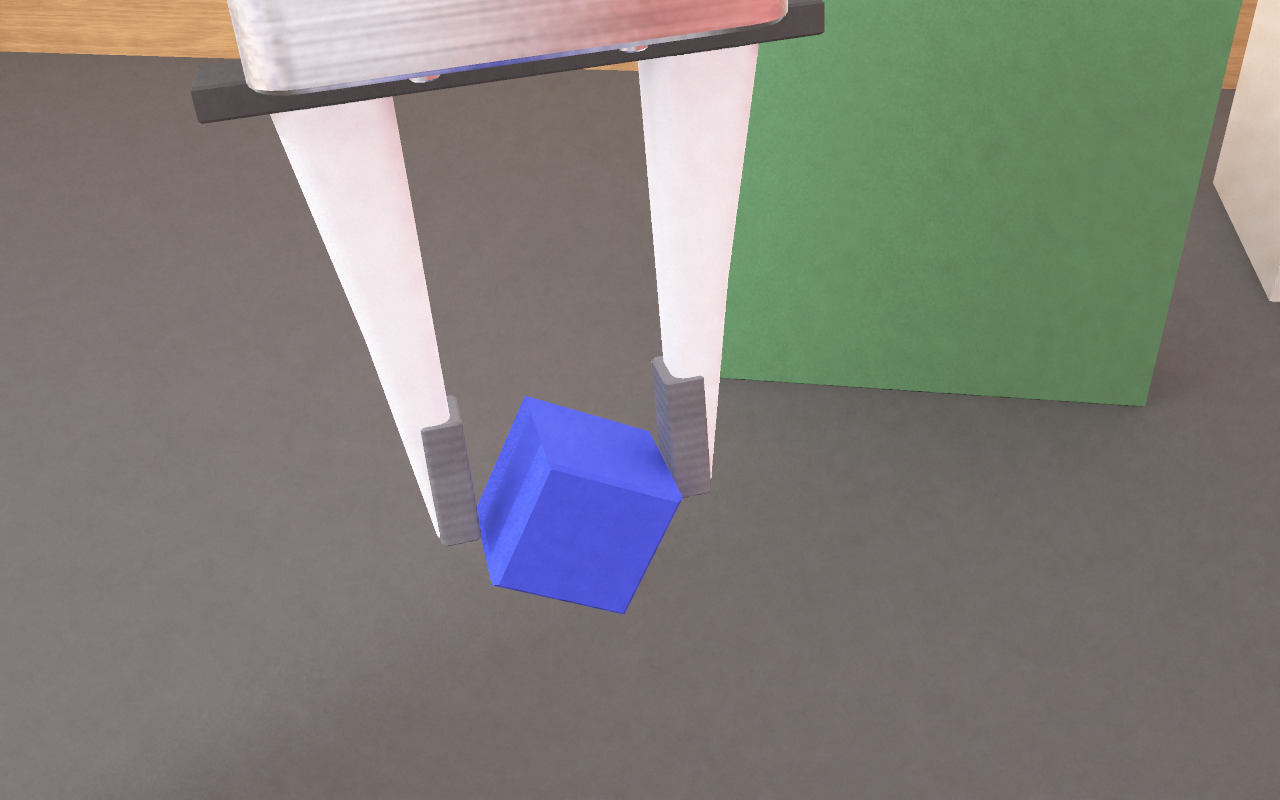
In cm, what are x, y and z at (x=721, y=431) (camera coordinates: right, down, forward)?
(11.9, 4.6, 183.9)

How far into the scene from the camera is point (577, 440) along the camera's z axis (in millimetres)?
257

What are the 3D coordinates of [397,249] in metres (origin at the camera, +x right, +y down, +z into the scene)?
(-0.043, -0.027, 0.223)

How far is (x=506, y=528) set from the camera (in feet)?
0.832

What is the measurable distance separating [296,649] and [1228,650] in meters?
1.087

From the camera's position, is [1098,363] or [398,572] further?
[1098,363]

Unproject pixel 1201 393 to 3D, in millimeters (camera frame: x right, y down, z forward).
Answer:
(837, -10, 1883)

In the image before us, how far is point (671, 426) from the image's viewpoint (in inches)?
10.02

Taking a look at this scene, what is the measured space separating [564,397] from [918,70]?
2.291 feet

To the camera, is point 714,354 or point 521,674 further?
point 521,674

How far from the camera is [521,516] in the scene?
247mm

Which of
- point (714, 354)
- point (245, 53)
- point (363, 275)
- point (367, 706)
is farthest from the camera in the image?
point (367, 706)

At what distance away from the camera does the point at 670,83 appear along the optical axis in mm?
220

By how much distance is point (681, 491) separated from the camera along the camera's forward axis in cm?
26.2

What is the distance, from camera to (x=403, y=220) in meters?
0.221

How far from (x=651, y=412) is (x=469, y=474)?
163.5cm

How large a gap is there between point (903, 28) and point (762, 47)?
180 mm

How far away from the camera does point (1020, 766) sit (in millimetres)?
1330

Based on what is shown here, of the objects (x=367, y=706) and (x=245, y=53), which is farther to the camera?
(x=367, y=706)

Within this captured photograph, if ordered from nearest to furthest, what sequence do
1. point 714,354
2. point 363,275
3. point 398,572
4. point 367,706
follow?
point 363,275 < point 714,354 < point 367,706 < point 398,572

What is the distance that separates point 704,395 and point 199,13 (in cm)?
328.4

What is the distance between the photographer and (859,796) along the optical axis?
1304 mm

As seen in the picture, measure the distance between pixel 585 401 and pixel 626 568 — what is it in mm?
1657
